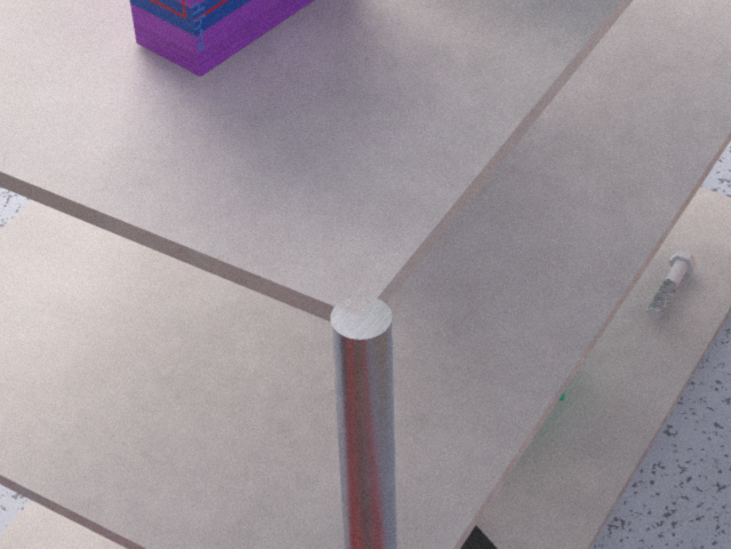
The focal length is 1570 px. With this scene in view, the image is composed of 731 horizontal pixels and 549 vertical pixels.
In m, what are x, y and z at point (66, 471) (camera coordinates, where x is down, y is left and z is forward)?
(0.073, 0.110, 0.576)

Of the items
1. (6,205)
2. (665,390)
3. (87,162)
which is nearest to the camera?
(87,162)

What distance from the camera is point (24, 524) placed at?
2.496 feet

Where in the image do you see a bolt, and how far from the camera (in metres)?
(672, 281), 0.856 metres

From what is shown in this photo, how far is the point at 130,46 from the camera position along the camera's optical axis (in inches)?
19.33

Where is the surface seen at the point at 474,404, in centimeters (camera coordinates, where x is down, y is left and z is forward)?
(4.9, -4.1, 59.4)

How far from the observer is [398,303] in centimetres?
63.4

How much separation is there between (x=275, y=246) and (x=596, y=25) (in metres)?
0.138

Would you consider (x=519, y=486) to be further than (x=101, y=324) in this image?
Yes

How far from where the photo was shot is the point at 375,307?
15.94 inches

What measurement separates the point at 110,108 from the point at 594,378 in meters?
0.415

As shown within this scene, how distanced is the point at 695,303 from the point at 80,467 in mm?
403

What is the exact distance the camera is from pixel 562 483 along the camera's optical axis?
0.771 meters

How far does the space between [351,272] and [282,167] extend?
0.158 ft

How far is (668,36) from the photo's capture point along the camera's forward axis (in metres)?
0.761

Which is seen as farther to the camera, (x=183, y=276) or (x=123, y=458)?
(x=183, y=276)

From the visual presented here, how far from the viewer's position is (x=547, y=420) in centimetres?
80.0

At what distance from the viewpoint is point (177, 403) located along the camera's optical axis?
59.9 cm
